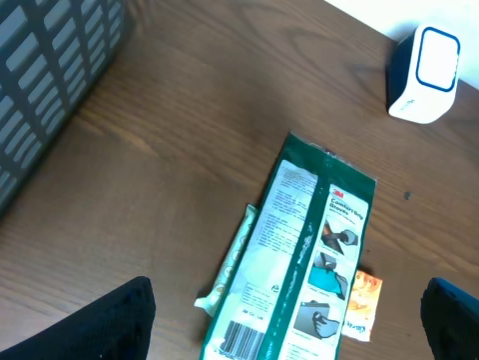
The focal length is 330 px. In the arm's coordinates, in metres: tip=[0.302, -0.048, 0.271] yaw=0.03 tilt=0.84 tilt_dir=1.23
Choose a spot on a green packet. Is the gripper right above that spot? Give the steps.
Green packet: at (277, 320)
Going straight down, the gripper lands at: (185, 285)
Offset right in the picture: about 0.087 m
Offset up in the picture: about -0.033 m
Picture right, in the arm's axes = (cos(yaw), sin(yaw)) = (cos(0.03), sin(0.03)) = (1.000, 0.030)
Picture up, in the arm's axes = (-sin(yaw), cos(yaw)) = (-0.030, 1.000)
Move = offset right * picture right + offset up * picture up = 0.087 * (1.000, 0.030) + (-0.033) * (-0.030, 1.000) = (0.088, -0.030) m
Target = tip + move = (0.302, -0.048) + (0.088, -0.030) = (0.390, -0.078) m
Distance to move = sqrt(0.088^2 + (-0.030)^2) = 0.093 m
Lined up (within 0.02 m)? 0.093 >= 0.02, so no
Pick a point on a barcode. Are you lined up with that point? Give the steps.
Barcode: at (241, 338)
Going straight down, the gripper lands at: (185, 285)
Offset right in the picture: about 0.052 m
Offset up in the picture: about -0.048 m
Picture right, in the arm's axes = (cos(yaw), sin(yaw)) = (cos(0.03), sin(0.03)) = (1.000, 0.030)
Picture up, in the arm's axes = (-sin(yaw), cos(yaw)) = (-0.030, 1.000)
Move = offset right * picture right + offset up * picture up = 0.052 * (1.000, 0.030) + (-0.048) * (-0.030, 1.000) = (0.053, -0.046) m
Target = tip + move = (0.302, -0.048) + (0.053, -0.046) = (0.355, -0.094) m
Distance to move = sqrt(0.053^2 + (-0.046)^2) = 0.070 m
Lined up (within 0.02 m)? 0.070 >= 0.02, so no
